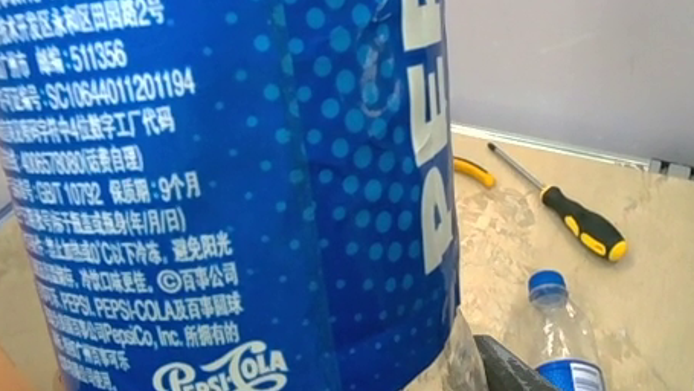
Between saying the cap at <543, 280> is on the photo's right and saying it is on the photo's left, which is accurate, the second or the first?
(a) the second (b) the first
(b)

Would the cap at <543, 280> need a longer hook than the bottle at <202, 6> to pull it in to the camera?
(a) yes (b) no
(a)

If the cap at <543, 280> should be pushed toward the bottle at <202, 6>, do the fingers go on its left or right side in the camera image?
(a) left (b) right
(b)

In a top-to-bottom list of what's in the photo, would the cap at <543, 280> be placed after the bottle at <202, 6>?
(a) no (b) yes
(b)

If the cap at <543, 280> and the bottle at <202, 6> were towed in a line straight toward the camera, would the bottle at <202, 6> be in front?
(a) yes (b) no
(a)

